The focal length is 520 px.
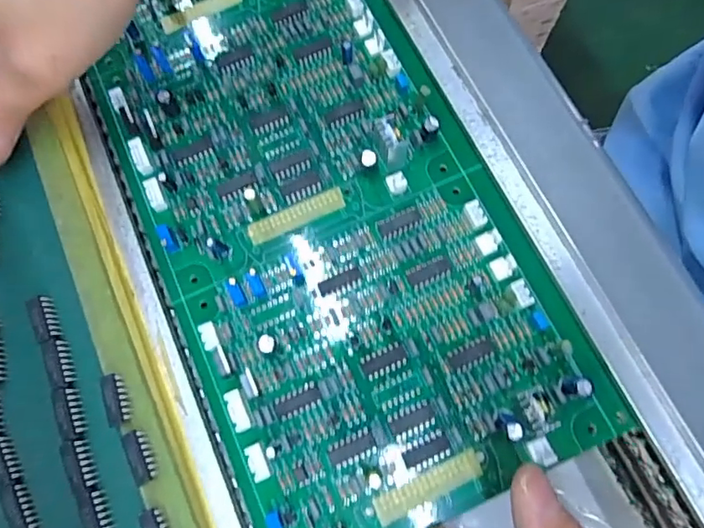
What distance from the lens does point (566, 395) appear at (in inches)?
7.92

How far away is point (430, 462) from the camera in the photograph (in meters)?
0.199

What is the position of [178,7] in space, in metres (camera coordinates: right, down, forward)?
(-0.089, -0.132, 0.266)

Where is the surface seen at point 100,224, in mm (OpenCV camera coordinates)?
(-107, -17, 219)

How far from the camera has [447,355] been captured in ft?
0.685

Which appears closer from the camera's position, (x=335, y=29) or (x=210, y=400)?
(x=210, y=400)

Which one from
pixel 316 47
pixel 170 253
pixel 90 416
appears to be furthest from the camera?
pixel 316 47

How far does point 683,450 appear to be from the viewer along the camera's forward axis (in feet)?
0.628

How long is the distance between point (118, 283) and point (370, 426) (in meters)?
0.117

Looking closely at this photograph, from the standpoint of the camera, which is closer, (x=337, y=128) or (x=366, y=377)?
(x=366, y=377)

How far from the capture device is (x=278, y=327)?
8.53 inches

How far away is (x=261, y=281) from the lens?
0.222m

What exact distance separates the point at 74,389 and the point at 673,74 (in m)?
0.387

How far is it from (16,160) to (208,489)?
16.1cm

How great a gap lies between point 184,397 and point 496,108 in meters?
0.180

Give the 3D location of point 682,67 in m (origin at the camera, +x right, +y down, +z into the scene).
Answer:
(0.216, -0.128, 0.340)

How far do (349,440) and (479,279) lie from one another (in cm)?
8.4

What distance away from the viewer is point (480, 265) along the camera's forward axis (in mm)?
220

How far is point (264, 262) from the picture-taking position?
0.735ft

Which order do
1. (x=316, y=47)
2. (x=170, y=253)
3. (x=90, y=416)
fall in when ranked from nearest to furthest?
(x=90, y=416), (x=170, y=253), (x=316, y=47)

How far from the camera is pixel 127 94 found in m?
0.245

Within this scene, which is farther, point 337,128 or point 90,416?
point 337,128

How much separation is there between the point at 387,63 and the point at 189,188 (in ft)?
0.356
